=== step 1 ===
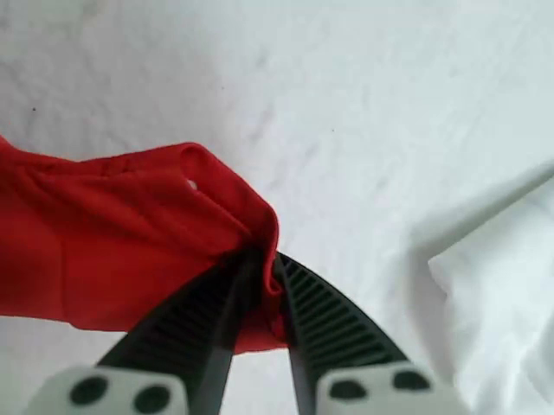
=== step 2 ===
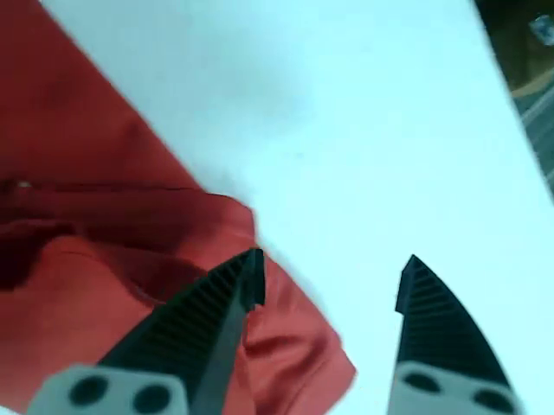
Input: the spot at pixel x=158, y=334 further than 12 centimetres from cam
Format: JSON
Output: {"value": false}
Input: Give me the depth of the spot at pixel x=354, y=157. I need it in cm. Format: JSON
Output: {"value_cm": 21.3}
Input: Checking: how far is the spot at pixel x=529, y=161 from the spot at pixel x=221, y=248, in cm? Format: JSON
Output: {"value_cm": 21.5}
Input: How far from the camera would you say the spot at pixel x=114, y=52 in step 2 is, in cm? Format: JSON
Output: {"value_cm": 16.7}
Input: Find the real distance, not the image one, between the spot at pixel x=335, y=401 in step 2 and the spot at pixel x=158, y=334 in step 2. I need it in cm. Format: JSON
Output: {"value_cm": 15.0}
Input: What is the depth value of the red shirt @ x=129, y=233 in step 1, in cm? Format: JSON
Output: {"value_cm": 15.0}
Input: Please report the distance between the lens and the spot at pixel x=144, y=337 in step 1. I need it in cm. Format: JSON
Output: {"value_cm": 9.2}
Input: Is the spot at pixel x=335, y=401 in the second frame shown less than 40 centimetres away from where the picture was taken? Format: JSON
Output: {"value": true}
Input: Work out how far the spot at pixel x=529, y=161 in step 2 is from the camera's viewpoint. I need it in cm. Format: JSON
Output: {"value_cm": 26.1}
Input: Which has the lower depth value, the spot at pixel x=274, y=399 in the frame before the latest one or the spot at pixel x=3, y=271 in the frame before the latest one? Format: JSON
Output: {"value": "spot at pixel x=3, y=271 in the frame before the latest one"}
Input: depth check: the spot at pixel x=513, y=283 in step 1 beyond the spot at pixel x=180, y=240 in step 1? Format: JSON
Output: {"value": true}
